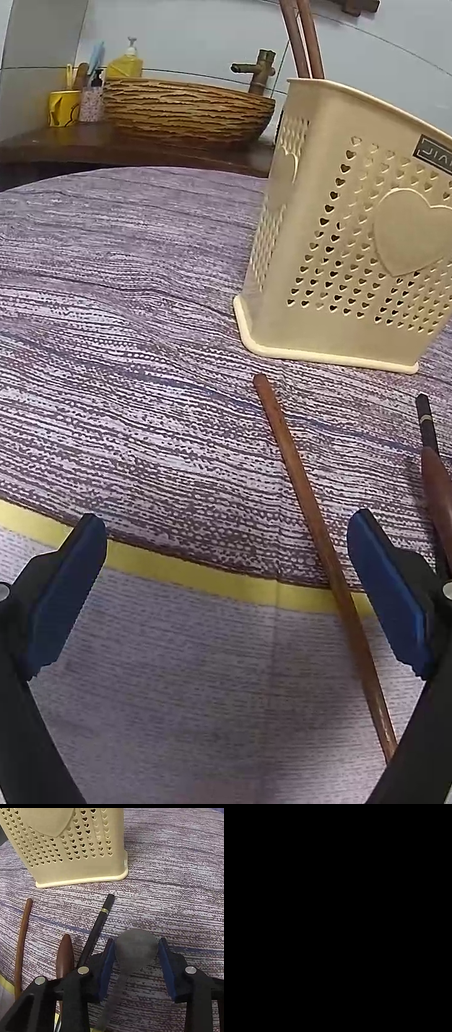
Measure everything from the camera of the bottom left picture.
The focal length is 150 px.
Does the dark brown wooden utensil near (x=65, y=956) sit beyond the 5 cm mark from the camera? Yes
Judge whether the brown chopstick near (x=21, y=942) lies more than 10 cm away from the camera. Yes
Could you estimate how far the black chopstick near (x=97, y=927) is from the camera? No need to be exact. The black chopstick near (x=97, y=927) is at a depth of 14 cm.
